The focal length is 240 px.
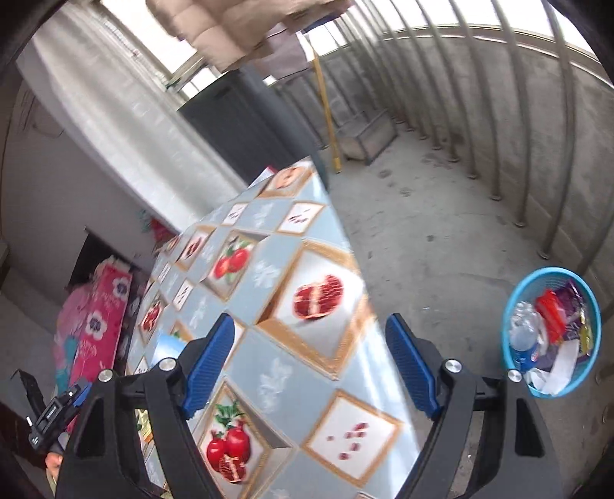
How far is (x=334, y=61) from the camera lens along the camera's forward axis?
44.01 inches

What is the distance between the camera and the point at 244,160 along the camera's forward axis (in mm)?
1004

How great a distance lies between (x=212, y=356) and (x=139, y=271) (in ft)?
8.711

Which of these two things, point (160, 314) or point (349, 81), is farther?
point (349, 81)

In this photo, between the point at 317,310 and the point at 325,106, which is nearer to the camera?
the point at 317,310

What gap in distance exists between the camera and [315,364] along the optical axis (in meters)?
0.202

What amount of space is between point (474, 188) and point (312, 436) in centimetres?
94.1

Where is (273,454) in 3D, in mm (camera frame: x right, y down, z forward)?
(-32, 181, 162)

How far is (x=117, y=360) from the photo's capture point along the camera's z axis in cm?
154.3

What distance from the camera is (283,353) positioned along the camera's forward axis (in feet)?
0.749

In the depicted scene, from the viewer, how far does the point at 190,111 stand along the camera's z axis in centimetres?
78.6

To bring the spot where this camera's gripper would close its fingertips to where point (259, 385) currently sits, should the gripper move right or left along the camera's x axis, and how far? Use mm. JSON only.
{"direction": "left", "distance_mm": 51}

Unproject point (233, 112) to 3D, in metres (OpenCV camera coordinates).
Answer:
(-0.311, -0.624, 0.830)

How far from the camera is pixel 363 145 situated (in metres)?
1.084

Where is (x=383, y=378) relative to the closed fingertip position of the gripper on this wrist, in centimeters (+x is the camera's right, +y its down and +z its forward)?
(6.2, 6.2, 4.2)

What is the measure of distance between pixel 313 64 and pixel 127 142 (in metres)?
1.023

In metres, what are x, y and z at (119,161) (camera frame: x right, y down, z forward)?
(-0.750, -0.394, 0.662)

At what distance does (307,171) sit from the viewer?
0.426 metres

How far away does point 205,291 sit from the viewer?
1.251ft

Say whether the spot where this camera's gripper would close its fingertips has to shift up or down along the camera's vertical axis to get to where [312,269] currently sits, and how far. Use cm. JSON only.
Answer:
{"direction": "up", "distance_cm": 2.5}

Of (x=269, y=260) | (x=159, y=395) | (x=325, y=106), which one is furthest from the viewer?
(x=325, y=106)

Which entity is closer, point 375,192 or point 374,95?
point 375,192

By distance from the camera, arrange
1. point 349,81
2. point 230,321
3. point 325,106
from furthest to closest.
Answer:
point 349,81 → point 325,106 → point 230,321

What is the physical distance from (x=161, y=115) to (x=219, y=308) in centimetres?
90.1

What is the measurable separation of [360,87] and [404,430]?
173.9 centimetres

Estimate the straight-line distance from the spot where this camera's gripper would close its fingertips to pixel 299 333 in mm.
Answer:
111
